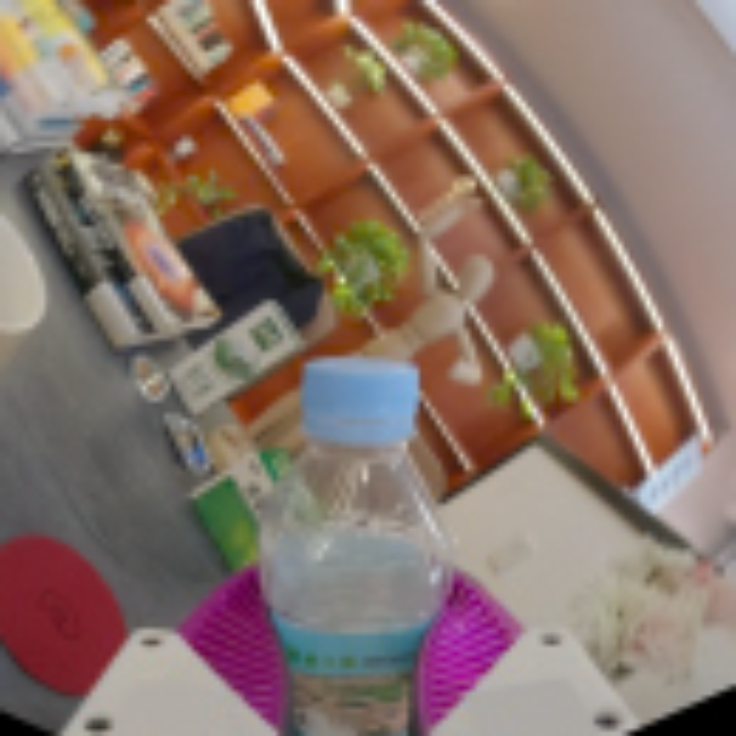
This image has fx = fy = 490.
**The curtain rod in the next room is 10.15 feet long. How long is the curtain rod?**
The curtain rod is 10.15 feet long.

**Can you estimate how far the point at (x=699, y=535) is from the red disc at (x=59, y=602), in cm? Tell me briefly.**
roughly 325 cm

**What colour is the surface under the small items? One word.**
Grey

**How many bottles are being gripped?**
There is one bottle being gripped.

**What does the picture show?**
A gripper with magenta pads holds a clear plastic bottle with a blue cap, in front of a cluttered grey surface and wooden shelves with green plants.

